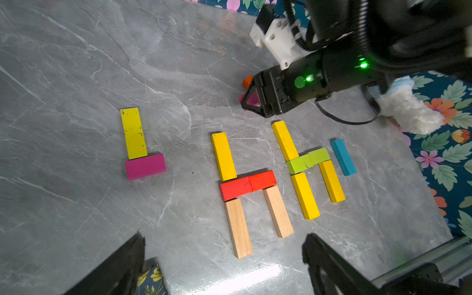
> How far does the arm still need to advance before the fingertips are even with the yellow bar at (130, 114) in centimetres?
23.0
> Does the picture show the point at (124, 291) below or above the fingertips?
Below.
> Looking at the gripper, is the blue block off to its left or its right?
right
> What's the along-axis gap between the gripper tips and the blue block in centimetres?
30.2
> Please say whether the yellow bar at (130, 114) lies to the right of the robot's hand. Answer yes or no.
No.
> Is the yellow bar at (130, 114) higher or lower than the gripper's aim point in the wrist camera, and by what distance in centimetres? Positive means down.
-0.5
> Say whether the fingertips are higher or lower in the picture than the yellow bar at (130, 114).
Lower.
